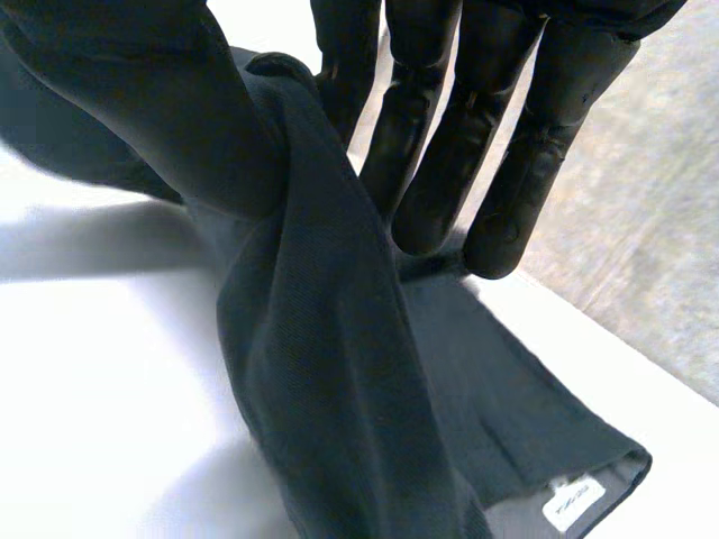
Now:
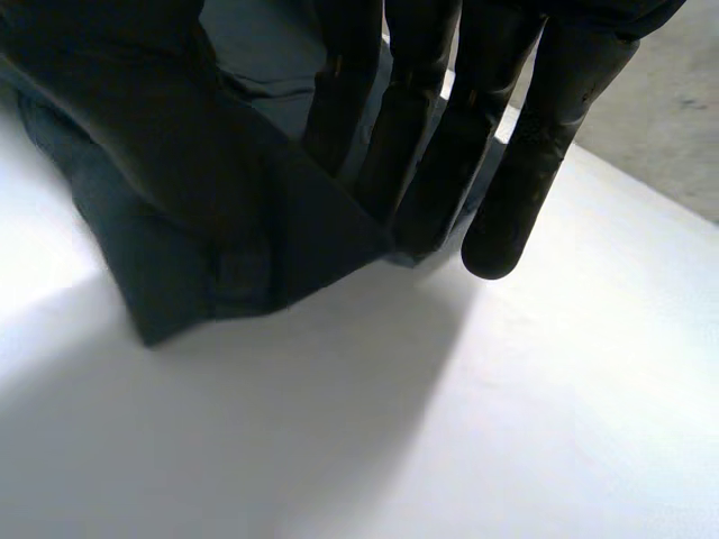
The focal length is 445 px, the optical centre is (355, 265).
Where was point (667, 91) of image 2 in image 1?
out of view
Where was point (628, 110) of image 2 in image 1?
out of view
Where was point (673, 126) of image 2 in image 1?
out of view
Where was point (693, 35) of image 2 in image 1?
out of view
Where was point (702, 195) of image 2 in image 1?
out of view
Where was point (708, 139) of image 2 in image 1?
out of view
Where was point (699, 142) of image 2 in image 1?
out of view
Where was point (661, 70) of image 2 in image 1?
out of view
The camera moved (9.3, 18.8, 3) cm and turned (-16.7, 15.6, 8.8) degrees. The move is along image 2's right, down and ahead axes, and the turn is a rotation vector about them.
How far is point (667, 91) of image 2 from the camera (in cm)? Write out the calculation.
Match in image 1: out of view, so can't triangulate
Estimated depth ≈ 56.8 cm
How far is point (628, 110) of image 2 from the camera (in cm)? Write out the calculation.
Match in image 1: out of view, so can't triangulate
Estimated depth ≈ 59.5 cm
